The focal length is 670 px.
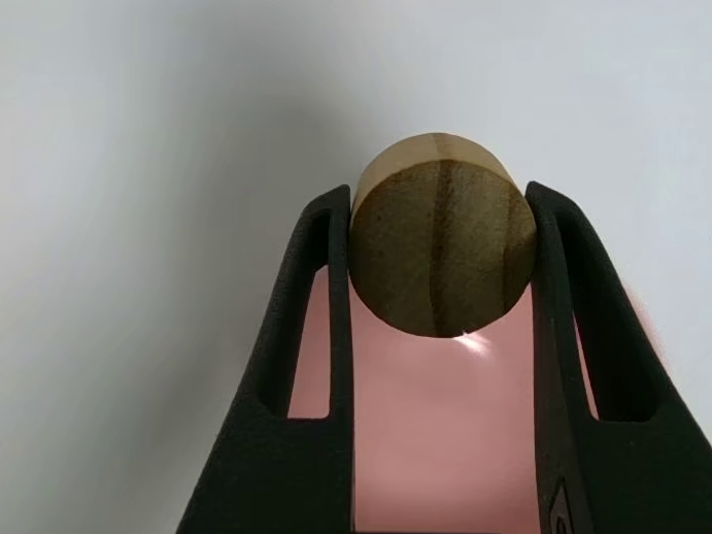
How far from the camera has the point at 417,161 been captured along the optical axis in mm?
102

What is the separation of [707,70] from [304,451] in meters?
0.374

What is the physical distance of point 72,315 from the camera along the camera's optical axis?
294 millimetres

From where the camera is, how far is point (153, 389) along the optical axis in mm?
294

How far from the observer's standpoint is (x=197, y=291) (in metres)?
0.304

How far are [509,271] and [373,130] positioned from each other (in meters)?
0.231

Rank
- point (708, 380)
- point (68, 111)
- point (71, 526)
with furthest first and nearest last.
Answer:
point (708, 380)
point (68, 111)
point (71, 526)

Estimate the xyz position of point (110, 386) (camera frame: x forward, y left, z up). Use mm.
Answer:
(292, 105, -51)

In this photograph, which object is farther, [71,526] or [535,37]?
[535,37]

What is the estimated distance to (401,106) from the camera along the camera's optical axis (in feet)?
1.091

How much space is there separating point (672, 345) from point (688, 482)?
0.292m

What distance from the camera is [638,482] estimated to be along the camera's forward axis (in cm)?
7.0

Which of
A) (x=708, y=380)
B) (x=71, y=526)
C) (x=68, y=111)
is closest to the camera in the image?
(x=71, y=526)

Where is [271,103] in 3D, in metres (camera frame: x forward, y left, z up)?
(0.323, 0.041, 0.079)

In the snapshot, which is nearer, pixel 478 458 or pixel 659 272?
pixel 478 458

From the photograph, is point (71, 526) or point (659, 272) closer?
point (71, 526)

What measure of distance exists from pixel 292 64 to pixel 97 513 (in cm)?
22.0

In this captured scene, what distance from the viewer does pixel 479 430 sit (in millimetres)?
298

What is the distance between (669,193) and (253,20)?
233 millimetres

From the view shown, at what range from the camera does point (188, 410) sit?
0.968 ft

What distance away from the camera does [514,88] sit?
343mm

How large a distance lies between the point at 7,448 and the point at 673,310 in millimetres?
315

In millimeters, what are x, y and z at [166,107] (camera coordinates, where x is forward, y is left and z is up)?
(315, 89, 75)
